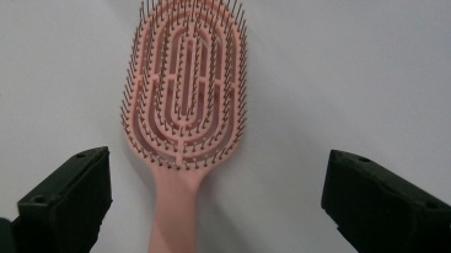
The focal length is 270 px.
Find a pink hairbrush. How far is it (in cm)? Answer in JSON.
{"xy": [183, 112], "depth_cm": 15.6}
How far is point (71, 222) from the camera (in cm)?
6.9
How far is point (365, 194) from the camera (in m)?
0.075
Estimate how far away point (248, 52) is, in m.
0.184
